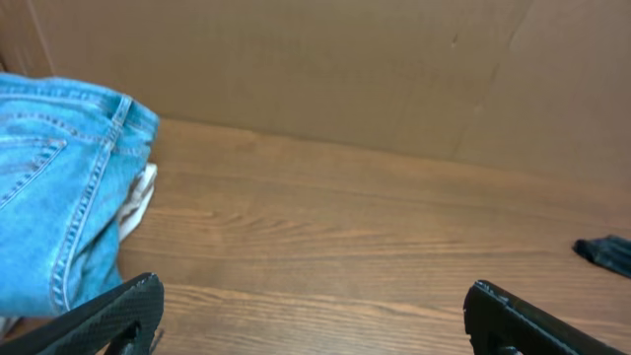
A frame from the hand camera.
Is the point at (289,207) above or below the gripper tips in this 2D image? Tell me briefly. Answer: The point at (289,207) appears above the gripper tips in the 2D image.
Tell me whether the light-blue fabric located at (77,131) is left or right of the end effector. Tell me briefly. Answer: Looks like left.
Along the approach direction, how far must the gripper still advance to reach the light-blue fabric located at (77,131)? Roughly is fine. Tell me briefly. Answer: Estimated 281mm.
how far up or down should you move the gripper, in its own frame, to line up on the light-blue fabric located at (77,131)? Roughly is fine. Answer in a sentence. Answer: Move 41mm down.
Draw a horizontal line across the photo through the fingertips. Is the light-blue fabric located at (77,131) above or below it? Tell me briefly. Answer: The light-blue fabric located at (77,131) appears above the fingertips in the photo.
